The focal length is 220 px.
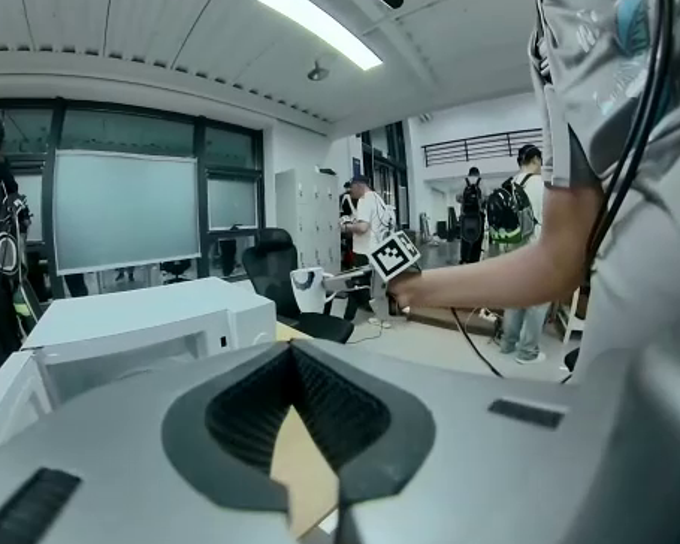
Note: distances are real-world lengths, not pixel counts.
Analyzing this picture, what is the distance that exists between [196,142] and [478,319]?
3.92 meters

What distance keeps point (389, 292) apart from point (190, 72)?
9.412ft

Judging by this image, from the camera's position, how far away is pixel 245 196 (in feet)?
9.34

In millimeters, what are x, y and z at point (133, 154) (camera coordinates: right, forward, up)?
(-2190, 1557, 1200)

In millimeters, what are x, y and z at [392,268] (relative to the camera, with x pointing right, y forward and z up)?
(93, 407, 6)

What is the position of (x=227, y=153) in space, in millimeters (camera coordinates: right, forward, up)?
(-1512, 2541, 1622)

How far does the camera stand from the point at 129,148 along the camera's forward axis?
1539 millimetres

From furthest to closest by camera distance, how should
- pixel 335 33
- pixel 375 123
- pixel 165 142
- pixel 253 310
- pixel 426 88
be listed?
pixel 375 123, pixel 426 88, pixel 165 142, pixel 335 33, pixel 253 310

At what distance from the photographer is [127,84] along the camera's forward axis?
1068 mm

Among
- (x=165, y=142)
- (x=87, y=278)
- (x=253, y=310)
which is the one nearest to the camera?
(x=253, y=310)

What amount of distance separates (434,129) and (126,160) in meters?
6.46

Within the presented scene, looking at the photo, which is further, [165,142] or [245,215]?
[245,215]

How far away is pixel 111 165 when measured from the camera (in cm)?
140.4

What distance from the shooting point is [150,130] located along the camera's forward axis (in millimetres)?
1667

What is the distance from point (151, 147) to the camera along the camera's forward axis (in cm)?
173.8

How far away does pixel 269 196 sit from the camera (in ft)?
9.57

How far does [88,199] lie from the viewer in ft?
4.28

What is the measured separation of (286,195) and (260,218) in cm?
64.0

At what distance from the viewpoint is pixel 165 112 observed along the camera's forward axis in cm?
169.1

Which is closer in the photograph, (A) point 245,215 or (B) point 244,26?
(B) point 244,26

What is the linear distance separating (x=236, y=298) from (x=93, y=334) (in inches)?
11.29

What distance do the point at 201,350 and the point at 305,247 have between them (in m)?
2.55

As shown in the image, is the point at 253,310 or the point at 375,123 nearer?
the point at 253,310
